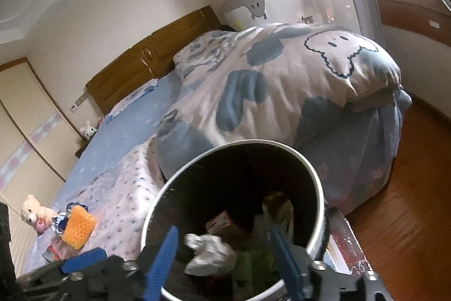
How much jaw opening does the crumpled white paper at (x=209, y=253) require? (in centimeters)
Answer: 5.5 cm
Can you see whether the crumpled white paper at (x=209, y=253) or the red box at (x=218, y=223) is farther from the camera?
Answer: The red box
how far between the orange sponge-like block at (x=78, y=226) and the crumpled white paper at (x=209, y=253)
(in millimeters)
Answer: 259 mm
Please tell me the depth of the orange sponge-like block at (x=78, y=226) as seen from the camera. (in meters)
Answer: 0.279 m
